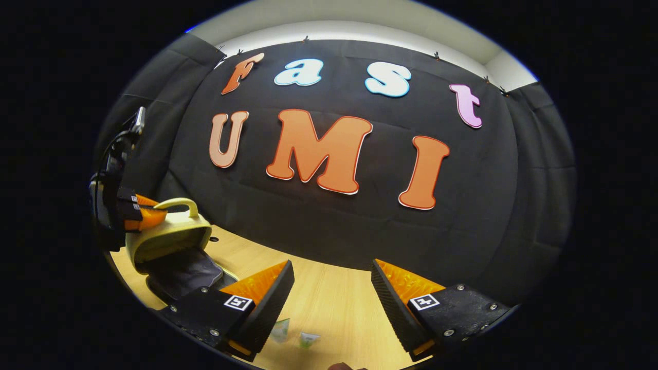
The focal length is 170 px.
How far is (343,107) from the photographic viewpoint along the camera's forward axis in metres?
0.522

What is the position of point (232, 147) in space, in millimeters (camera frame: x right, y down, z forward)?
(-438, -211, 600)

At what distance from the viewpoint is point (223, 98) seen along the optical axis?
593 mm

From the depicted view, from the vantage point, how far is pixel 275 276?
110mm

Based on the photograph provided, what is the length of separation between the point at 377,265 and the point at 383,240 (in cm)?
48.9

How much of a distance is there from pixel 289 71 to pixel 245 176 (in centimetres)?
57.1

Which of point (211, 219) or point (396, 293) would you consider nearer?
point (396, 293)

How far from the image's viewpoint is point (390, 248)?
0.577 metres

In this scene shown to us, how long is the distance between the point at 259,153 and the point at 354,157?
1.196 ft

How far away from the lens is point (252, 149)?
1.923ft

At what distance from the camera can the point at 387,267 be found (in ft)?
0.407

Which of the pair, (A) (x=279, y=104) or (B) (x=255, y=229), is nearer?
(A) (x=279, y=104)

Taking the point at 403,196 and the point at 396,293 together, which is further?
the point at 403,196

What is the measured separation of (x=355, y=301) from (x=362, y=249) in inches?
9.24

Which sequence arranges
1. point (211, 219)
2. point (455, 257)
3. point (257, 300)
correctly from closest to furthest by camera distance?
point (257, 300) → point (455, 257) → point (211, 219)

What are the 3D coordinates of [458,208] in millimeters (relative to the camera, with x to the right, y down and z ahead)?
(492, 79, 506)

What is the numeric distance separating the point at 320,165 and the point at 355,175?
0.406ft

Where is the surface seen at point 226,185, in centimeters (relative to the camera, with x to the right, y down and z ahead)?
(-47.9, -2.7, 63.7)

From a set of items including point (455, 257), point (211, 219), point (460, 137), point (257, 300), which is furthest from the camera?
point (211, 219)

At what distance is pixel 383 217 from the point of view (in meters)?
0.556

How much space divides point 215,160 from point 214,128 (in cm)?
19.0

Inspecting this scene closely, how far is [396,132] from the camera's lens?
505mm

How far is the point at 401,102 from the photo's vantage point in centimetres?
48.6
